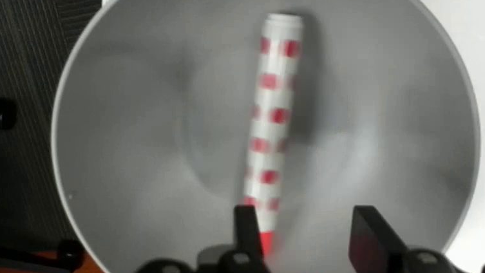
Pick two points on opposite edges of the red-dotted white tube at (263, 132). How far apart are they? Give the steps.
True size ≈ 1.9 cm
Edges: (250, 131), (287, 136)
Size in pixels = √((287 - 250)² + (136 - 131)²) = 37 px
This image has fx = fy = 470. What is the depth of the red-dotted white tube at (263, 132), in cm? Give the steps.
Depth = focal length · true size / size in pixels = 470 · 1.9 / 37 = 24.1 cm
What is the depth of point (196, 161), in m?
0.26
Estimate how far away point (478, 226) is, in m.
0.27
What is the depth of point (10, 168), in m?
1.14
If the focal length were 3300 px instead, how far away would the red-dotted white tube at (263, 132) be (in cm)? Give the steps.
Depth = focal length · true size / size in pixels = 3300 · 1.9 / 37 = 169.5 cm
